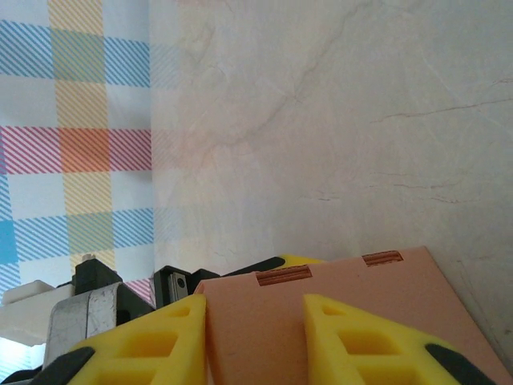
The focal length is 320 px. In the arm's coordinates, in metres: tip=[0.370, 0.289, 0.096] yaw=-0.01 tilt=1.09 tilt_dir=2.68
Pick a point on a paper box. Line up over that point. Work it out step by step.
Paper box: at (256, 329)
Where the gripper would land: (265, 310)
Gap right in the picture ≈ 0.001 m
Gap up in the picture ≈ -0.004 m
Picture right, in the arm's axes = (cos(yaw), sin(yaw)) = (cos(-0.01), sin(-0.01)) = (1.000, -0.010)
Picture up, in the arm's axes = (-sin(yaw), cos(yaw)) = (0.010, 1.000)
Move = gap right * picture right + gap up * picture up = 0.001 * (1.000, -0.010) + (-0.004) * (0.010, 1.000) = (0.001, -0.004) m
New position = tip + move = (0.370, 0.289) + (0.001, -0.004) = (0.371, 0.285) m
Length of the move = sqrt(0.001^2 + (-0.004)^2) = 0.004 m
Lined up to begin with (within 0.02 m)? 0.004 < 0.02, so yes
